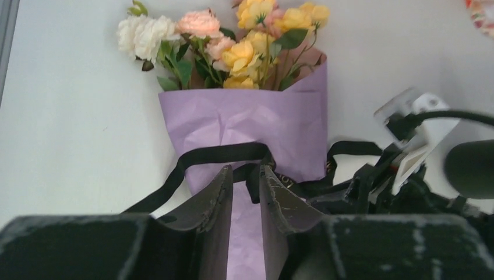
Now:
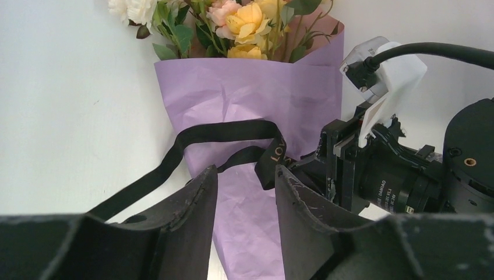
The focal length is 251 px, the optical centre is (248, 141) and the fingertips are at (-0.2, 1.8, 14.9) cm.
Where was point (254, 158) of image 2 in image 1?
[248, 177]
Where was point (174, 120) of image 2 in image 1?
[176, 144]
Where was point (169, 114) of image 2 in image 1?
[171, 139]
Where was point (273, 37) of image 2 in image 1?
[264, 68]
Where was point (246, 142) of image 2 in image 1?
[241, 162]
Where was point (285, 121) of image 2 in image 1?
[275, 143]
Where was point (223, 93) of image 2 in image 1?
[220, 119]
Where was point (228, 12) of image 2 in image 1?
[223, 48]
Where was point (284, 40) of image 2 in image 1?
[274, 70]
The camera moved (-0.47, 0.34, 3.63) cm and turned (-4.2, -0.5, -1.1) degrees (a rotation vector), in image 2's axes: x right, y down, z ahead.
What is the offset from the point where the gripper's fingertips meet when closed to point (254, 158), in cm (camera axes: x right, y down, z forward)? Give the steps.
Match in image 1: (248, 177)
Lens distortion: small
Without the rotation = (248, 177) rotated by (4.2, 0.5, 1.1) degrees = (250, 158)
Shift in x = 250 - 254 = -4 px, too small to triangulate
Depth ~ 31.1 cm
Right of the camera = (x - centre x) * depth / focal length = (254 - 248) * 31.1 / 251 = 0.7 cm
Down from the camera = (y - centre y) * depth / focal length = (158 - 141) * 31.1 / 251 = 2.1 cm
From the fingertips = (right, down, depth) - fingertips = (0.7, 2.1, 31.1) - (-0.2, 1.8, 14.9) = (0.9, 0.3, 16.2) cm
Would the fingertips close on that exact spot? no
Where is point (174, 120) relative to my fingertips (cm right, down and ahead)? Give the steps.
Match in image 1: (176, 144)
Lens distortion: small
Without the rotation = (176, 144) rotated by (4.2, 0.5, 1.1) degrees = (178, 124)
Shift in x = 178 - 174 = 4 px, too small to triangulate
Depth ~ 31.7 cm
Right of the camera = (x - centre x) * depth / focal length = (174 - 248) * 31.7 / 251 = -9.3 cm
Down from the camera = (y - centre y) * depth / focal length = (120 - 141) * 31.7 / 251 = -2.7 cm
From the fingertips = (right, down, depth) - fingertips = (-9.3, -2.7, 31.7) - (-0.2, 1.8, 14.9) = (-9.1, -4.5, 16.8) cm
Would the fingertips close on that exact spot? no
